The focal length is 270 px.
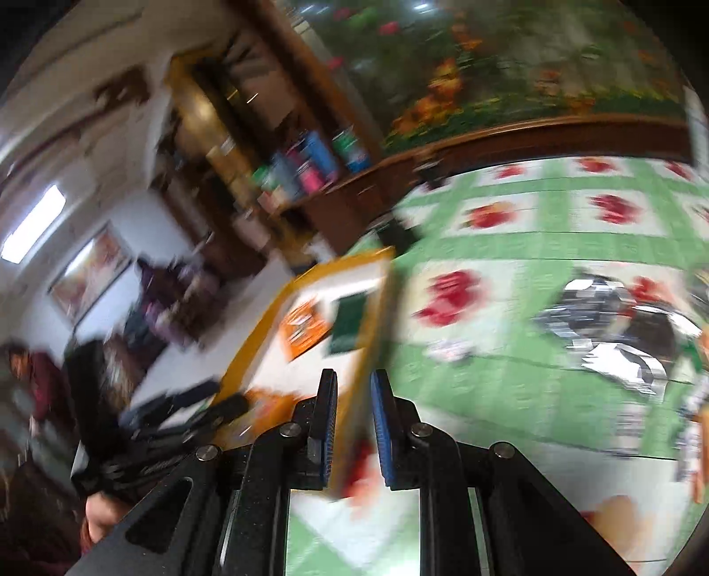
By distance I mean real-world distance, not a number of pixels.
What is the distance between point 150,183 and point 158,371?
10.555ft

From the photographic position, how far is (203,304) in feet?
9.257

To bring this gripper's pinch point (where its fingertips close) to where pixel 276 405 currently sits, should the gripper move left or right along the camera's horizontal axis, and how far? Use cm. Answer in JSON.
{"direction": "left", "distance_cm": 7.5}

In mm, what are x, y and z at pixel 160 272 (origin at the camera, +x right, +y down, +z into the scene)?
(-2070, -365, 2440)

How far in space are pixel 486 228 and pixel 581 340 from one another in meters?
0.238

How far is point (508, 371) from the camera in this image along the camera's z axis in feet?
0.587

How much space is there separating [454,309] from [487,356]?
70 mm

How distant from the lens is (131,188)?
3201mm

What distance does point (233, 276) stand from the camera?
3.934 metres

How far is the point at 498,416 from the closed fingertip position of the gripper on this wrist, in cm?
11.3

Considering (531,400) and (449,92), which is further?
(449,92)

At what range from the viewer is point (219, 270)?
13.154ft

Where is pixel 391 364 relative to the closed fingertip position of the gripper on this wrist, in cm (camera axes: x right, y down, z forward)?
(3.8, 1.9, 12.2)

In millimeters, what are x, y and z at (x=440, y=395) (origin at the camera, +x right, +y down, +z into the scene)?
(71, 70, 198)

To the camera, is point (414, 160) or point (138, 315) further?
point (138, 315)

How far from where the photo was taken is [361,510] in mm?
153

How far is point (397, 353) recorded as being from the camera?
0.258 meters

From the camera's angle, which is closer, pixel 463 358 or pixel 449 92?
pixel 463 358

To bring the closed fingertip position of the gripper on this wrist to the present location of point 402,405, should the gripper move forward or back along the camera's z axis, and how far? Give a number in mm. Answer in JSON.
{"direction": "back", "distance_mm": 36}

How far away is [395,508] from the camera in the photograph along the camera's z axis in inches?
5.66

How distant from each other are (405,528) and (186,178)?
4.079 m

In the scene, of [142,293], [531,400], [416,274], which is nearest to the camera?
[531,400]

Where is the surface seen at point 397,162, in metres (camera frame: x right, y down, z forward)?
(0.249, -0.748, 1.268)

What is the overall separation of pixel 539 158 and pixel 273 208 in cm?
189.9

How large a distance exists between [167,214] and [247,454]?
16.933ft

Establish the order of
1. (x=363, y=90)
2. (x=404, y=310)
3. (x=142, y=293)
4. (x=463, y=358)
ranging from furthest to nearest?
(x=142, y=293) → (x=363, y=90) → (x=404, y=310) → (x=463, y=358)

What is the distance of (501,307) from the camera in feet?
0.745
